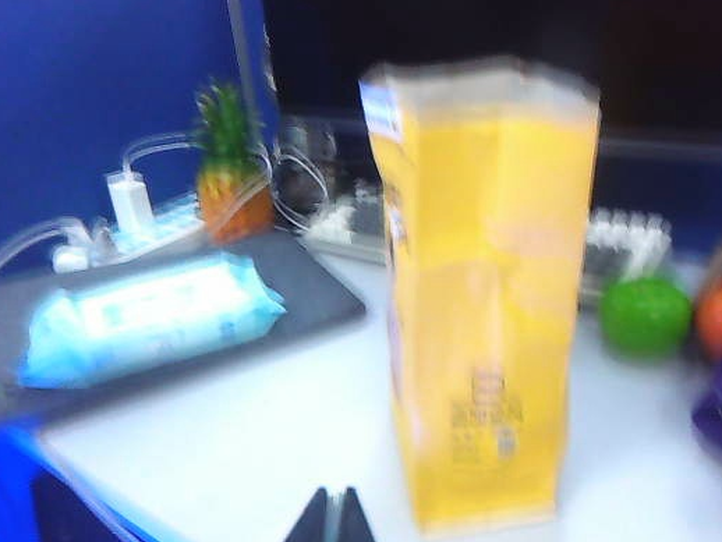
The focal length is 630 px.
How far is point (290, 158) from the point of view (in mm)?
899

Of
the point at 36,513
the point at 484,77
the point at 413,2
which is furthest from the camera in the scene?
the point at 36,513

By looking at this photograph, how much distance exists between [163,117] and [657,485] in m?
0.831

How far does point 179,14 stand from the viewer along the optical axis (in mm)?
964

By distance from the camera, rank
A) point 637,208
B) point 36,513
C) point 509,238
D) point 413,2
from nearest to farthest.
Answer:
1. point 509,238
2. point 413,2
3. point 637,208
4. point 36,513

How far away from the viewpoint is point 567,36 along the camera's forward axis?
590mm

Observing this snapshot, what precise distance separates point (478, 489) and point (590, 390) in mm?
183

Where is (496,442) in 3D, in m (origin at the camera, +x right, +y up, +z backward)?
(0.085, -0.108, -0.398)

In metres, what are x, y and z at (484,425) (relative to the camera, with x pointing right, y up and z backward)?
(0.076, -0.095, -0.390)

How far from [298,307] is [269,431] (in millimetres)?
175

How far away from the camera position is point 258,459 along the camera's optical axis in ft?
1.685

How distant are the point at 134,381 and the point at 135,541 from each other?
155mm

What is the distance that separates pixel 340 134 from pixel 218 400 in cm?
46.4

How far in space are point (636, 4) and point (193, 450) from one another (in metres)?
0.537

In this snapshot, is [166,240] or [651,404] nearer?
[651,404]

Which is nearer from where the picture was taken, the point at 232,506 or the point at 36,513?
the point at 232,506

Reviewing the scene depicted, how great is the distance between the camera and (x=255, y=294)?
2.133 ft

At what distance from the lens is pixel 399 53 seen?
70.7 centimetres

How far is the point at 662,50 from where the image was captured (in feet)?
1.797

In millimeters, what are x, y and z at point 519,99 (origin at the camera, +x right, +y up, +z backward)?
(101, 109, -396)

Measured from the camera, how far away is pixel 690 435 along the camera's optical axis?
48.4 centimetres

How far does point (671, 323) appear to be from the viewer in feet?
1.777

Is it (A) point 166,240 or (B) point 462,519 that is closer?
(B) point 462,519
